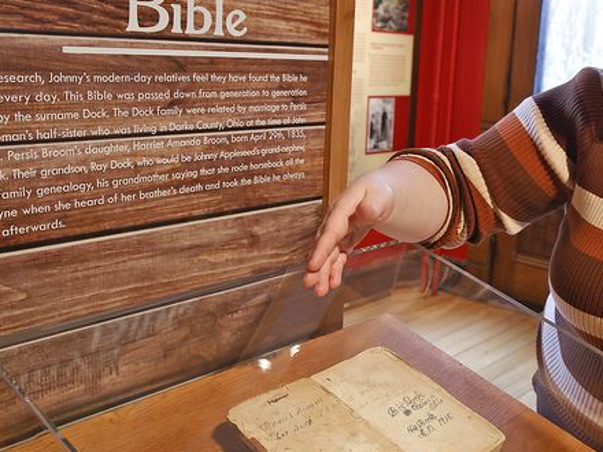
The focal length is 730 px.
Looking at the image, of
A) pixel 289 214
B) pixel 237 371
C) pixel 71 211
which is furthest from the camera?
pixel 289 214

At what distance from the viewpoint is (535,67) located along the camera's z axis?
147 inches

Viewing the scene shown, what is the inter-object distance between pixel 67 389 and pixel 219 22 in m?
0.66

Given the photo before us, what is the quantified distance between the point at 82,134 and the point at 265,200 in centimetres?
38

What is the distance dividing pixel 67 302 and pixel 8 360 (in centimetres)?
34

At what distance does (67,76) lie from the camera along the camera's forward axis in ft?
3.68

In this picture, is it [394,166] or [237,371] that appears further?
[394,166]

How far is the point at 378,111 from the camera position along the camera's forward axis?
3.97 meters

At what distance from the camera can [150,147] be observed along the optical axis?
123 cm

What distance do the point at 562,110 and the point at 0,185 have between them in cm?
88

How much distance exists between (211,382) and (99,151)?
0.42 metres

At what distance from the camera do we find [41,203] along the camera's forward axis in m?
1.13

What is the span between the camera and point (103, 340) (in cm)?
96

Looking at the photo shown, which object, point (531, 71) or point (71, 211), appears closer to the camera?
point (71, 211)

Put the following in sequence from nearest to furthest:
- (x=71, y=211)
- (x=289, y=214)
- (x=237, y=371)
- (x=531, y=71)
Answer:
(x=237, y=371)
(x=71, y=211)
(x=289, y=214)
(x=531, y=71)

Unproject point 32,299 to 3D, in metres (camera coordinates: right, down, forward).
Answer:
(-0.40, 0.11, 1.16)

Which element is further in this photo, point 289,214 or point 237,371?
point 289,214

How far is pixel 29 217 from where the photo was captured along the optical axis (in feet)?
3.71

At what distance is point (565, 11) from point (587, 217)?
2799mm

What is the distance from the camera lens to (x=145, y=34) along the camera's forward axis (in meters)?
1.19

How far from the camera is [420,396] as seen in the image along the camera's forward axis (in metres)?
0.91

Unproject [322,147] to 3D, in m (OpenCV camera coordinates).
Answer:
(0.04, -0.16, 1.49)

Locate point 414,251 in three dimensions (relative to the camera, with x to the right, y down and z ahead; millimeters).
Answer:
(180, 40, 1154)
